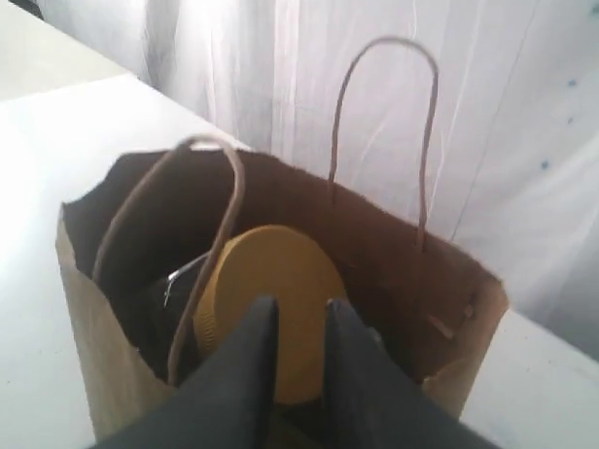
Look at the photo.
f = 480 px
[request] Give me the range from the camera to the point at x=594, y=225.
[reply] about 0.593 m
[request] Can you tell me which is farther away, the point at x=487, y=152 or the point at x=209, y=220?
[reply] the point at x=487, y=152
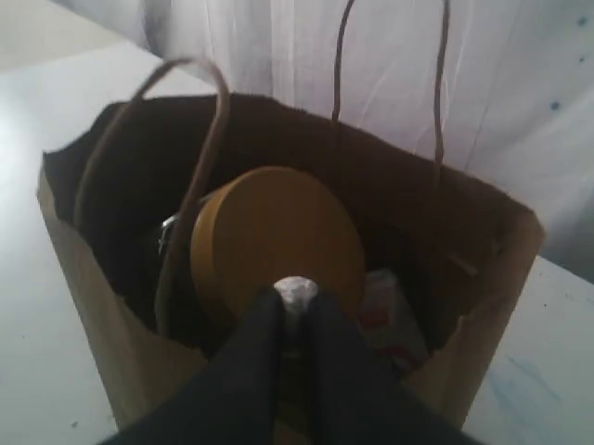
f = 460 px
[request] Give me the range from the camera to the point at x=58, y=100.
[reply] about 0.812 m
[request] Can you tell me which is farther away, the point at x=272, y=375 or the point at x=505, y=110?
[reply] the point at x=505, y=110
